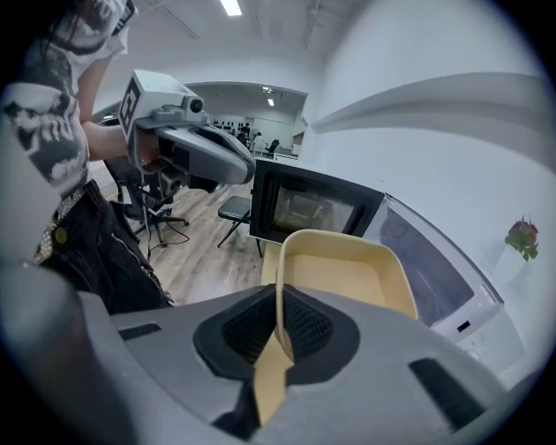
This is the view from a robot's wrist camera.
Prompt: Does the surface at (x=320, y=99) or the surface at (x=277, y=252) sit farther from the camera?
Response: the surface at (x=320, y=99)

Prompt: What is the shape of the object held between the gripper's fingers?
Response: Rectangular with rounded corners

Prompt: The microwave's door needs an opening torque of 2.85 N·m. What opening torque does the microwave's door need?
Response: The microwave's door needs an opening torque of 2.85 N·m.

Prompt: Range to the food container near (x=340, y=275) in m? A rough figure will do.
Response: 0.15 meters

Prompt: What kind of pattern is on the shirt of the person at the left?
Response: It has a black, grey and white graphic print.

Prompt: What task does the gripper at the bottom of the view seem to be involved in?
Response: Moving a container into or out of a microwave

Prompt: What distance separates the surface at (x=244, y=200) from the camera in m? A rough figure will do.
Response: 1.33 meters

